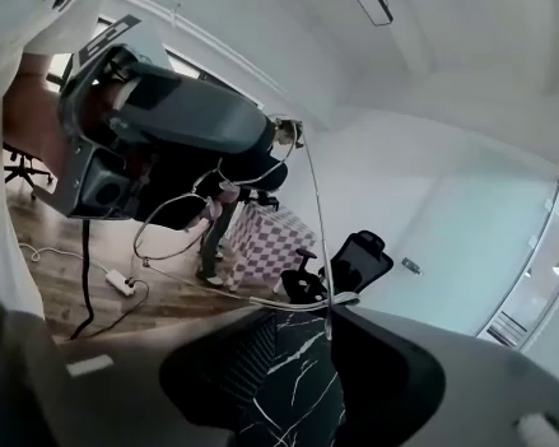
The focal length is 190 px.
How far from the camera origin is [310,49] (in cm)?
239.8

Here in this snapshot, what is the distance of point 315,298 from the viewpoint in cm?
154.6

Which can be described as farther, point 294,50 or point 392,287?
point 294,50

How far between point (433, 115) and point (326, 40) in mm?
2213

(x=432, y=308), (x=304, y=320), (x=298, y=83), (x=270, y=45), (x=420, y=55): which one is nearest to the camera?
(x=304, y=320)

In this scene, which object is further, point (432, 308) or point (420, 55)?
point (420, 55)

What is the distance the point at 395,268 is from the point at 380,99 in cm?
252.3

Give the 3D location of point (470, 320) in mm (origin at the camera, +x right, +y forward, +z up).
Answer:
(1606, 1082, -878)

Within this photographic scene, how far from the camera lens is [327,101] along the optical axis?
9.738 ft

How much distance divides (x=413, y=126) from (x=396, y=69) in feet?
4.514

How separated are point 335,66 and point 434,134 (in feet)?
7.193

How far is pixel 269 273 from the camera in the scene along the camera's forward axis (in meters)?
1.958

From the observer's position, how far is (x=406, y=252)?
65.48 inches

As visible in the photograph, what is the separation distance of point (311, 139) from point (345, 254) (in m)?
2.366

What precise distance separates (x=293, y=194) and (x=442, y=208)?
2.218 m

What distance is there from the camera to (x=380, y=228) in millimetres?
1948

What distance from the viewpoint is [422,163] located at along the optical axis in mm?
1735

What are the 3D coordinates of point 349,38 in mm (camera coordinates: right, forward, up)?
(1038, 2208, 3012)

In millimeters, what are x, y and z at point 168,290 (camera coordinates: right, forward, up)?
(-938, 1499, -566)

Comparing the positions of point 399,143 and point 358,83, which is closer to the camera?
point 399,143

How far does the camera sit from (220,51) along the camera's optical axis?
6.494ft

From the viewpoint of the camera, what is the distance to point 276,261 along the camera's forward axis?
190.5 centimetres

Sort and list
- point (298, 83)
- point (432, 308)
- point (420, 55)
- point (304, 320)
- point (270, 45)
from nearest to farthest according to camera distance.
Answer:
1. point (304, 320)
2. point (432, 308)
3. point (420, 55)
4. point (270, 45)
5. point (298, 83)
